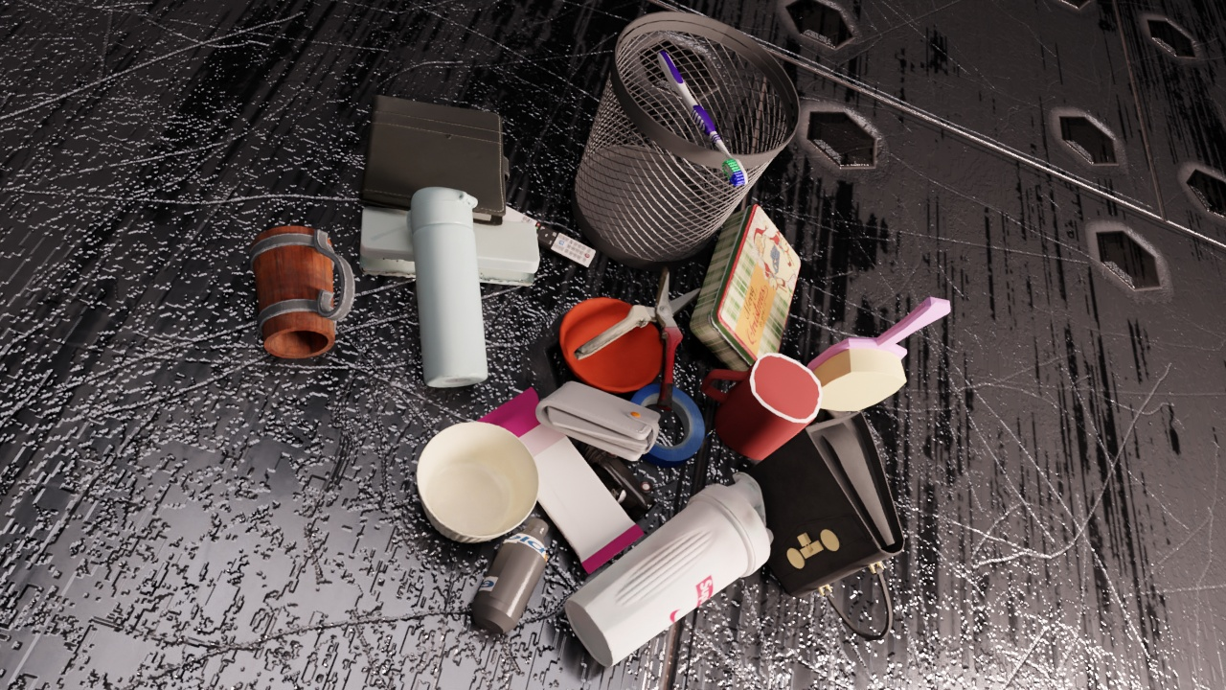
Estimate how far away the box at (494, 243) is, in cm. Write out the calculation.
Edges: (360, 240), (540, 253)
Real span parallel to the image plane ≈ 20.4 cm
Apparent span = √((540 − 360)² + (253 − 240)²) = 180 px
Focal length ≈ 880 px
Depth = focal length × real span ÷ apparent span = 880 × 20.4 ÷ 180 = 99.7 cm
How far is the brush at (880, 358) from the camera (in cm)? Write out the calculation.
Edges: (813, 373), (950, 305)
Real span parallel to the image plane ≈ 17.1 cm
Apparent span = √((950 − 813)² + (373 − 305)²) = 153 px
Depth = focal length × real span ÷ apparent span = 880 × 17.1 ÷ 153 = 98.4 cm
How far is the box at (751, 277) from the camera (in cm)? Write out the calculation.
Edges: (772, 221), (725, 364)
Real span parallel to the image plane ≈ 18.2 cm
Apparent span = √((772 − 725)² + (364 − 221)²) = 151 px
Depth = focal length × real span ÷ apparent span = 880 × 18.2 ÷ 151 = 106.1 cm
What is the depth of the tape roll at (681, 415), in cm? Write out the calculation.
Edges: (659, 383), (659, 465)
Real span parallel to the image plane ≈ 9.1 cm
Apparent span = 465 − 383 = 82 px
Depth = focal length × real span ÷ apparent span = 880 × 9.1 ÷ 82 = 97.7 cm
